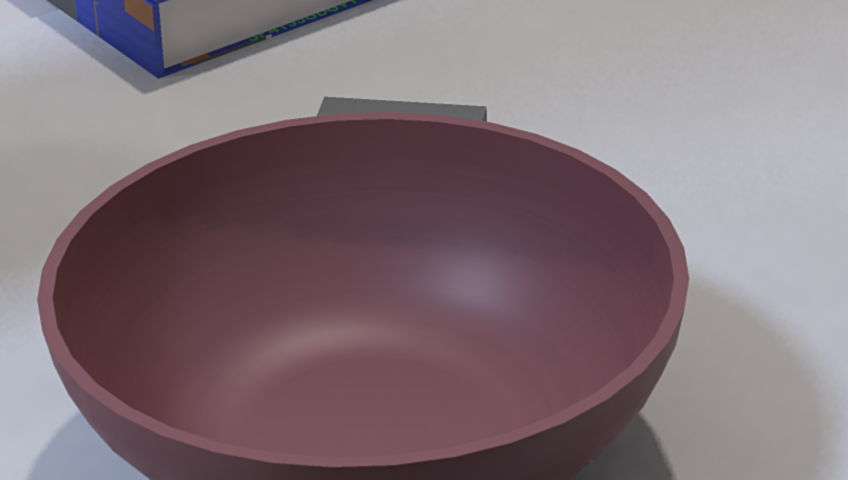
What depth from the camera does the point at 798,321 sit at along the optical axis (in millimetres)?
659

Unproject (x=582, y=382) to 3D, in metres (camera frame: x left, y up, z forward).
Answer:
(-0.032, -0.029, 0.624)

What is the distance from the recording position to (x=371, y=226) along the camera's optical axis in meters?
0.660

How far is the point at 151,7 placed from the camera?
748 millimetres

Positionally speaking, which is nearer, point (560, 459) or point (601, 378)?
point (560, 459)

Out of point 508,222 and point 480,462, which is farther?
point 508,222

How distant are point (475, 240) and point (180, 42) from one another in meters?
0.136

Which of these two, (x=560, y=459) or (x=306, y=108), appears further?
(x=306, y=108)

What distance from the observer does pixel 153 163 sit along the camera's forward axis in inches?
25.29

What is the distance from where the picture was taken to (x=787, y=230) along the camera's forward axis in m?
0.690

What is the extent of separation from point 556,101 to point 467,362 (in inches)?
4.71

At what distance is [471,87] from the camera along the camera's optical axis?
0.750 meters

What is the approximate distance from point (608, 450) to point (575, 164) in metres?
0.062

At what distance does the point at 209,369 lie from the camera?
63.8 cm

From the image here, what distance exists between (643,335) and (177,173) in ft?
0.348

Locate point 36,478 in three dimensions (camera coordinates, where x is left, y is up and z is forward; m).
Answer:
(0.078, -0.048, 0.618)

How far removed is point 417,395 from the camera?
2.075 feet

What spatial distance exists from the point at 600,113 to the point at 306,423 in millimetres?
147

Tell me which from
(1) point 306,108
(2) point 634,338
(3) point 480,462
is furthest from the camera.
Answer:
(1) point 306,108

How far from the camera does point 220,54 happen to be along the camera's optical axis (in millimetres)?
767

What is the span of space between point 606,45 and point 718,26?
3.0cm

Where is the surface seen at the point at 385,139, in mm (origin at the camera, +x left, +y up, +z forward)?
(8, 22, 657)

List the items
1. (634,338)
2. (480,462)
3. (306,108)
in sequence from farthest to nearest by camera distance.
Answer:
(306,108)
(634,338)
(480,462)
